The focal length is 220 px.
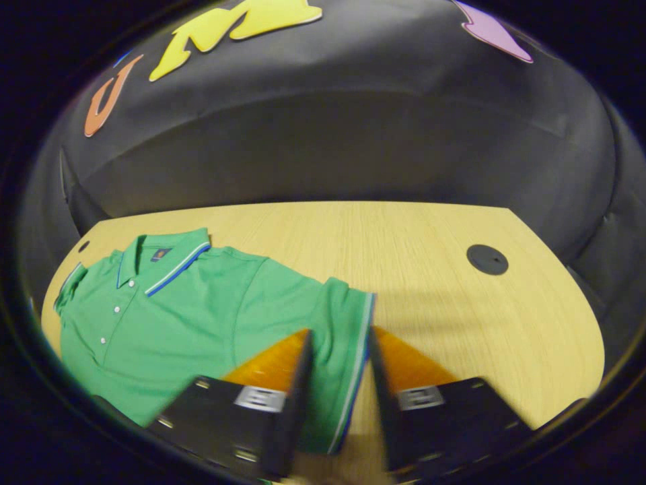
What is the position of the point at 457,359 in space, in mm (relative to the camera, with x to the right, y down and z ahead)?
(94, 94, 108)

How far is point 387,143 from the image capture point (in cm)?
24.4

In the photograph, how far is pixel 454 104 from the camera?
182 millimetres

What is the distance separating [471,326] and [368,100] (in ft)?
0.955

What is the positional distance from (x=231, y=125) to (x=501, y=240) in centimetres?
40.7

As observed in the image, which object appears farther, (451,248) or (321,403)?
(451,248)

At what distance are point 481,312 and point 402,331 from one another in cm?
7.4

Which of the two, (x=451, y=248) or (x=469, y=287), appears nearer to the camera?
(x=469, y=287)

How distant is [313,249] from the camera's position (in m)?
0.226

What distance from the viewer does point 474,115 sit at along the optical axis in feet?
0.602

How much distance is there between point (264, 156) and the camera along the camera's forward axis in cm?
27.7

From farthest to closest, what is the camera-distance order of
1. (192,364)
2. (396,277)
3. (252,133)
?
(252,133) → (396,277) → (192,364)

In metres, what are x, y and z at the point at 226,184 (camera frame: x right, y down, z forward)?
(-0.159, -0.108, 0.315)

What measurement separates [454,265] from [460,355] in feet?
0.346

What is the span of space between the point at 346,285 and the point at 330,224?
108mm

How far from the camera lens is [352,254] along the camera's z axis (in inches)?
8.41

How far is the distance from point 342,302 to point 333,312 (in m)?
0.013

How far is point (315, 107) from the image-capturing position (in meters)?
0.221

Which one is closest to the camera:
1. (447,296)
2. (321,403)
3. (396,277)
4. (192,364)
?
(321,403)

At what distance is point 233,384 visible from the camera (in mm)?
67

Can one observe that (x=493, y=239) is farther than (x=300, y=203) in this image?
No

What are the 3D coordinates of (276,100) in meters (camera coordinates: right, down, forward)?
(-0.064, -0.208, 0.217)

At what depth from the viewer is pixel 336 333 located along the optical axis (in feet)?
0.482
